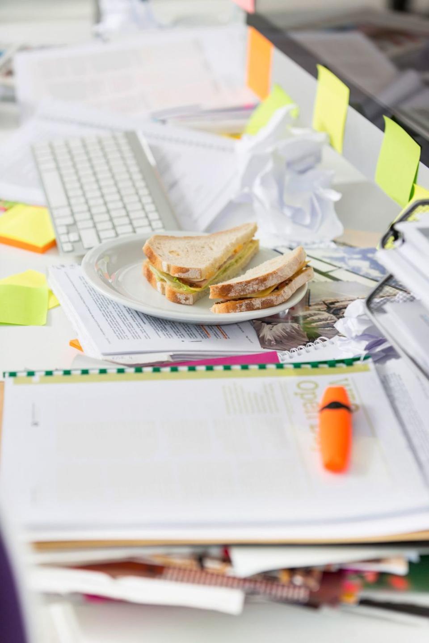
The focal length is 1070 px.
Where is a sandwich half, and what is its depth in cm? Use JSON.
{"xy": [197, 261], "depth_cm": 92.2}
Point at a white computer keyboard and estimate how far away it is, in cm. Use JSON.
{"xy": [101, 189], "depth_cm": 111.1}
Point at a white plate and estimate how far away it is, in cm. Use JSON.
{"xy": [143, 298], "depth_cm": 90.7}
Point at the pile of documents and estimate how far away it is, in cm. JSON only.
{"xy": [140, 327], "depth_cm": 87.1}
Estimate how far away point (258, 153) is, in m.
1.123
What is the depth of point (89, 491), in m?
0.691
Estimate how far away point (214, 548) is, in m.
0.669
